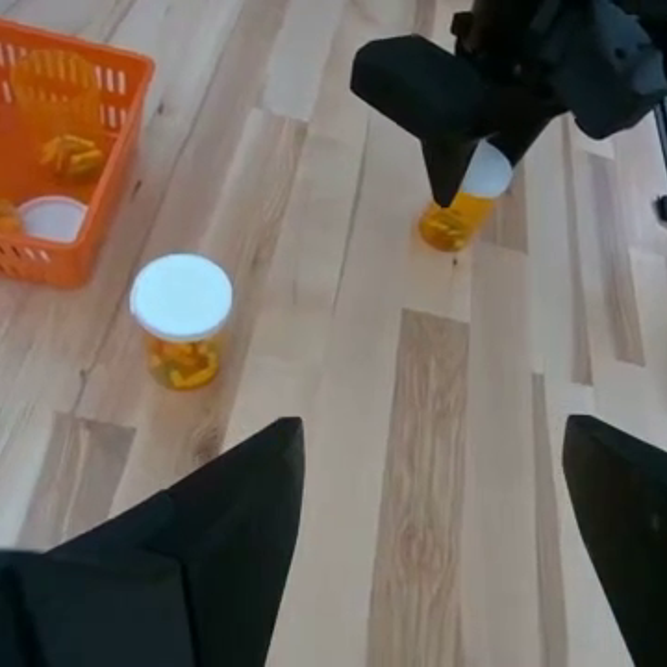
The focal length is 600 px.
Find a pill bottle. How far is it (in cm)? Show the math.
Pixel: (182, 293)
Endpoints: (132, 311), (219, 330)
Size in the image = √((219 - 132)² + (330 - 311)²) = 89 px
Real size ≈ 3.9 cm
Distance from the camera = focal length · real size / size in the image = 600 · 3.9 / 89 = 26.3 cm
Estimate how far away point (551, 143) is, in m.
0.517
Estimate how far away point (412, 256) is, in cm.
41.1
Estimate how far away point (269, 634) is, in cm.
8.7
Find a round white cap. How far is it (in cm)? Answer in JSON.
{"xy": [490, 169], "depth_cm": 37.7}
